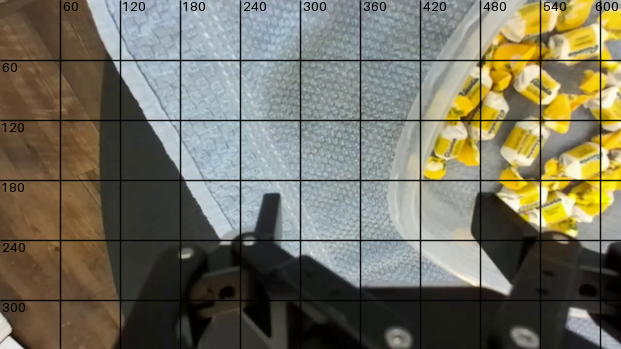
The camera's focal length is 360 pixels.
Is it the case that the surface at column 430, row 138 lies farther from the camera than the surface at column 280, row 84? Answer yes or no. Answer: no
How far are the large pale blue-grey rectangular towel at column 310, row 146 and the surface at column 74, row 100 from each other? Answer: 41.8 in
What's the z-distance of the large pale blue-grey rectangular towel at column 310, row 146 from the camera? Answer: 8.8 in
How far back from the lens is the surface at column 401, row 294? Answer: 3.6 in
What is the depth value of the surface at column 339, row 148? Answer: 8.8 in
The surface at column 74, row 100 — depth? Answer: 40.0 in
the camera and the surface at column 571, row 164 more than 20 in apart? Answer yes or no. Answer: no
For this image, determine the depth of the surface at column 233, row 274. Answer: 4.2 in
